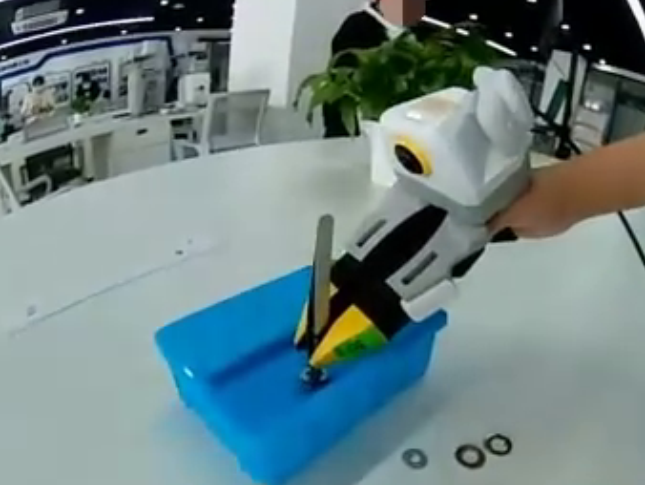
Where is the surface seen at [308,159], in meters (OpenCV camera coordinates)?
(-0.041, -0.213, 1.022)

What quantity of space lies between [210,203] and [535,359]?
0.554 m

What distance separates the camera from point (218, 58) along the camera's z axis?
529.2 cm

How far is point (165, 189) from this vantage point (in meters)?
0.780

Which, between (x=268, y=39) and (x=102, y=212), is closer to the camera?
(x=102, y=212)

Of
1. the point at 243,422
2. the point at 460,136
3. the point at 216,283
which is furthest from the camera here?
the point at 216,283

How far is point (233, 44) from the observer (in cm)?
343.4

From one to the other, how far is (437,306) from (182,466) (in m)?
0.181

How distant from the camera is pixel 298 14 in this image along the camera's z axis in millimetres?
2844

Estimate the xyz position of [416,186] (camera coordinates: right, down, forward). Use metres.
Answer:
(0.057, -0.036, 0.244)

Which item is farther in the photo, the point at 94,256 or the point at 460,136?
the point at 94,256

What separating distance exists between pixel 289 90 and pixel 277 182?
2558mm

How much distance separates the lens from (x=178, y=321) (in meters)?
0.254

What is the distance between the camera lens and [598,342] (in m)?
0.313

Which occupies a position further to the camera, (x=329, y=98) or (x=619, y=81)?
(x=619, y=81)

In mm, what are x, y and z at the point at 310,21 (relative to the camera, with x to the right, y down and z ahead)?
(-181, -1798, 2930)

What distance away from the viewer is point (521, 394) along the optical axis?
25.6cm

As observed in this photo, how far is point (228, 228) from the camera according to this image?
0.560 m

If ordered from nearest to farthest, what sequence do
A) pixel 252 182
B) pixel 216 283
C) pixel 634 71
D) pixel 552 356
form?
pixel 552 356 < pixel 216 283 < pixel 252 182 < pixel 634 71

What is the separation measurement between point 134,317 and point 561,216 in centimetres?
36.8

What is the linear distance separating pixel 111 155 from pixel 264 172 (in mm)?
2009

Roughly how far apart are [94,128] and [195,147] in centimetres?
85.8

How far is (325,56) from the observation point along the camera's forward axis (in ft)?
10.250
